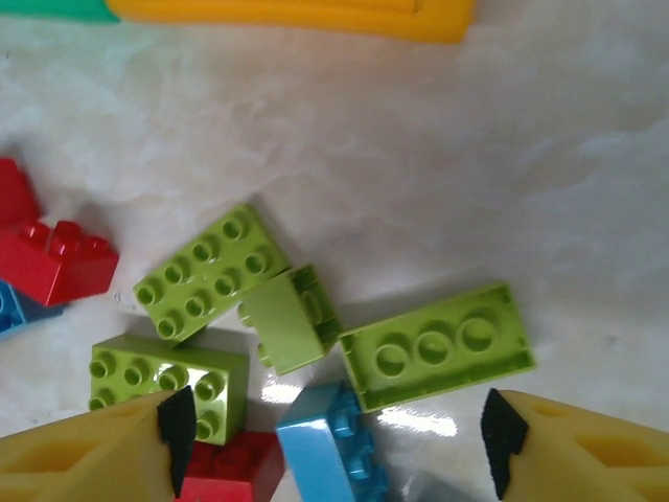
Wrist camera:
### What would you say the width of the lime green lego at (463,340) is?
About 3.1 cm

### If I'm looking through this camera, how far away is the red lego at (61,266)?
About 15.8 cm

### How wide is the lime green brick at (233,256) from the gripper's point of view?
About 3.0 cm

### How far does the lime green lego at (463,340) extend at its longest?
About 6.5 cm

